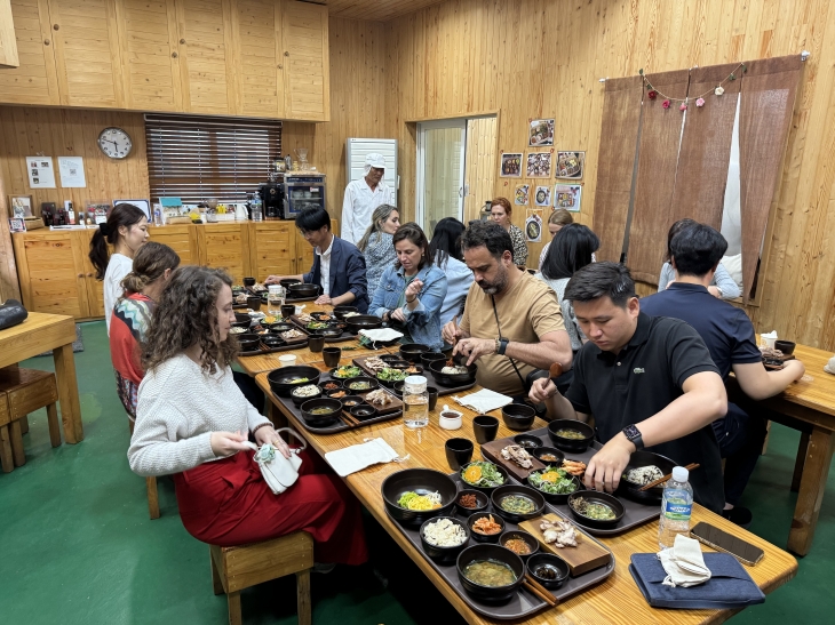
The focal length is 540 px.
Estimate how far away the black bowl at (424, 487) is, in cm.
163.5
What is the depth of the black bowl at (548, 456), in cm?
176.0
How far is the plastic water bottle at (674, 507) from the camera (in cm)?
140.2
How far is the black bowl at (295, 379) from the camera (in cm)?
250.2
